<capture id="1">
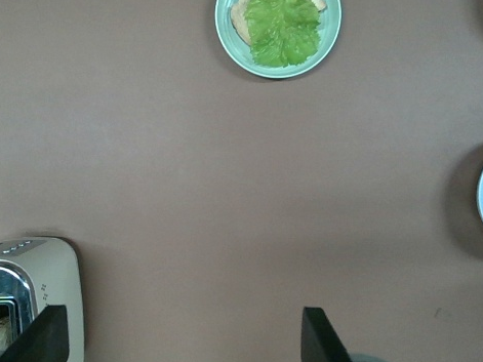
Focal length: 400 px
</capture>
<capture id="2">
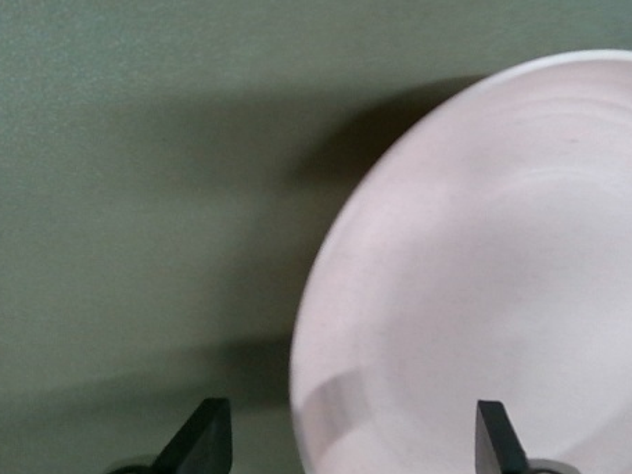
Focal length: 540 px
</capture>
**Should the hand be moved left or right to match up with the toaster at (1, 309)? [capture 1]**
left

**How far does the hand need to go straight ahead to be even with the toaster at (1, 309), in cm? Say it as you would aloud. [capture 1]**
thirty-four centimetres

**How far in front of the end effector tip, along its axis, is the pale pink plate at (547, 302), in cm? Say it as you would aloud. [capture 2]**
five centimetres

